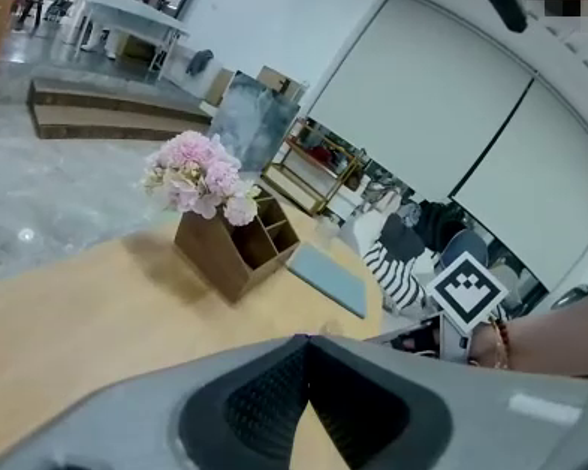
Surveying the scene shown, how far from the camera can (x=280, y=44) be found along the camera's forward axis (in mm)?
2054

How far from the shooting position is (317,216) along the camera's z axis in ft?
7.510

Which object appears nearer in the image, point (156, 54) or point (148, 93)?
point (148, 93)

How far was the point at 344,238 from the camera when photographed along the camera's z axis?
1.757 m

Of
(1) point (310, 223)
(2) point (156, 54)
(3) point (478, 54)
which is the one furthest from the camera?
(2) point (156, 54)

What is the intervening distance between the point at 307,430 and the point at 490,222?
104.51 inches

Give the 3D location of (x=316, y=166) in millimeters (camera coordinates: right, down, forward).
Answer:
(211, -649, 2078)

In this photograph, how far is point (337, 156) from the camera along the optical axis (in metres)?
2.290

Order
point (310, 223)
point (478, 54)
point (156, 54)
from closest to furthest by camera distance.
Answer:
point (310, 223) → point (478, 54) → point (156, 54)

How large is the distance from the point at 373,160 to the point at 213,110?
197.5 cm

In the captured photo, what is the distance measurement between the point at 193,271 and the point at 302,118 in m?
2.353

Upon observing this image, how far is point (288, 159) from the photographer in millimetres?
2369

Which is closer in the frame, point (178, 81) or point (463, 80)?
point (463, 80)

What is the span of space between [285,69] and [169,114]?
1309 mm

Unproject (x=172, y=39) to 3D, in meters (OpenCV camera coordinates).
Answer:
(-1.651, -2.557, 2.204)

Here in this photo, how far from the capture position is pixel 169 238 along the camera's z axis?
397mm

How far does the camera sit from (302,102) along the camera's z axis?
6.989ft

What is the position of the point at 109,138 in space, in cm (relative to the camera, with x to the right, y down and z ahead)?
(-133.9, -67.5, 130.5)

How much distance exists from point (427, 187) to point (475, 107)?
0.988m

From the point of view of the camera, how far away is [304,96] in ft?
6.842

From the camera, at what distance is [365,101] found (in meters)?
2.067

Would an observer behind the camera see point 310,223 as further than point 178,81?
No

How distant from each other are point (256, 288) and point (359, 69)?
99.94 inches
